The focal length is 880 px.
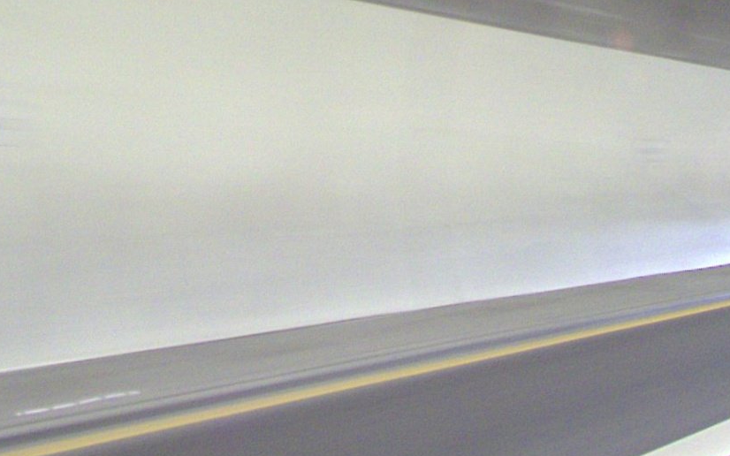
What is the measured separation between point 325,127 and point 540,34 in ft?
11.3

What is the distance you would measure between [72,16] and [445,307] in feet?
15.7

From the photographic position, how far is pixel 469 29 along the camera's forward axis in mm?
9571

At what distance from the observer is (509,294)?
404 inches

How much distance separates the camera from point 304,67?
812 cm

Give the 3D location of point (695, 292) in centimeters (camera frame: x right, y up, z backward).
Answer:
(377, -70, -1066)

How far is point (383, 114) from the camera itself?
29.5 feet

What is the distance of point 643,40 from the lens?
12142 millimetres

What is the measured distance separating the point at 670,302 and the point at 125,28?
6.51m

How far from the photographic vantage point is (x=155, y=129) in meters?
7.05

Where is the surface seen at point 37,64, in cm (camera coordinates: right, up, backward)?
(-243, 116, -622)

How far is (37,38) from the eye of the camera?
617 cm

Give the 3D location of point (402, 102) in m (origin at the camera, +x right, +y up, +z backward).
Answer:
(0.36, 1.27, -9.15)

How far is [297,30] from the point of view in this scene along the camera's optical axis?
7.88 m

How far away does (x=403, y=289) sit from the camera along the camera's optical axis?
9044 mm
